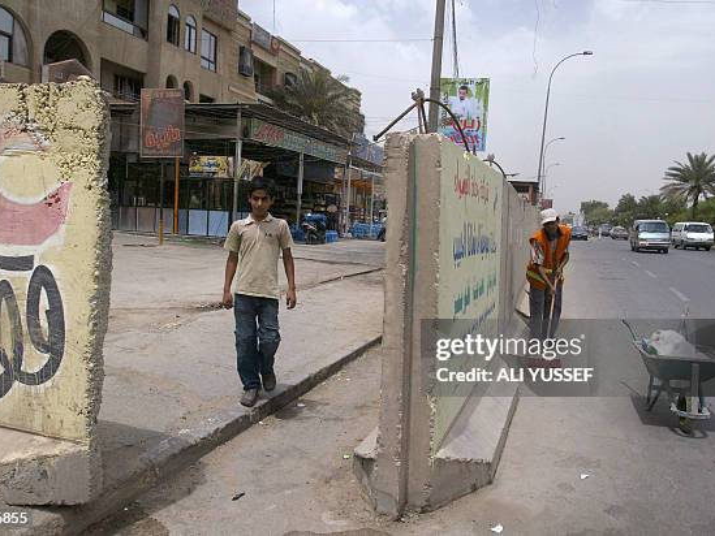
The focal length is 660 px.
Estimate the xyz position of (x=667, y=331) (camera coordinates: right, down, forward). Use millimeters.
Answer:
(2477, 505, 5286)

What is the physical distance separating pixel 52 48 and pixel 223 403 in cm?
2456

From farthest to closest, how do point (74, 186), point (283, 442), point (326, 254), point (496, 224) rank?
1. point (326, 254)
2. point (496, 224)
3. point (283, 442)
4. point (74, 186)

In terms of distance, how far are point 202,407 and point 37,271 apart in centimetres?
201

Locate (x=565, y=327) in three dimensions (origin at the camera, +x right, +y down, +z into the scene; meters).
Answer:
(2.86, 0.81, 9.06)

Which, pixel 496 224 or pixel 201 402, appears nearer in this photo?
pixel 201 402

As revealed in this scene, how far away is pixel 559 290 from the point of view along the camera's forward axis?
6.94 metres

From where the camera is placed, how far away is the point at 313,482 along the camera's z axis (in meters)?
4.01

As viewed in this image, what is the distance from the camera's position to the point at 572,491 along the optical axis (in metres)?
3.93

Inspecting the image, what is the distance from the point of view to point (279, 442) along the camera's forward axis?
184 inches

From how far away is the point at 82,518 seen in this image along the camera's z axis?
330cm

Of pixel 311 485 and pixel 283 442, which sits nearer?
pixel 311 485

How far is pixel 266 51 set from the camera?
38278mm

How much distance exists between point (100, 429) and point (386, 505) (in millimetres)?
1960

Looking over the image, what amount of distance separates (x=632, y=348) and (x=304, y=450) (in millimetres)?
5037

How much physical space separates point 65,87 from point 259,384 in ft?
9.01

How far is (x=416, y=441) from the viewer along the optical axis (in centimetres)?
360

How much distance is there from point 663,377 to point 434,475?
2315 millimetres

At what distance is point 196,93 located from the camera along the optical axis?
31543mm

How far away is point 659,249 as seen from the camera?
111 ft

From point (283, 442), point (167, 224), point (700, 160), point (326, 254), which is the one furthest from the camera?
point (700, 160)

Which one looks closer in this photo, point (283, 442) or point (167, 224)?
point (283, 442)

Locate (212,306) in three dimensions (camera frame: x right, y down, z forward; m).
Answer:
(-2.10, 0.56, 9.54)
